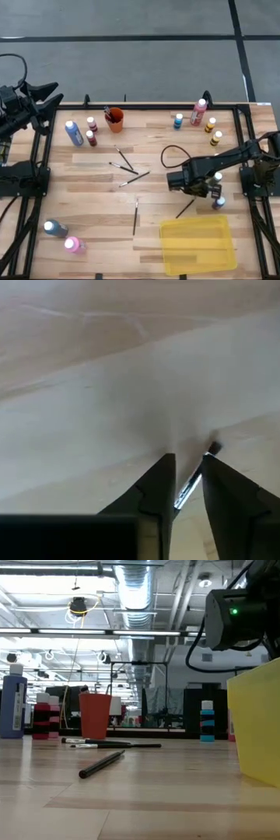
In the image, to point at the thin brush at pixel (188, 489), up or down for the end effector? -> down
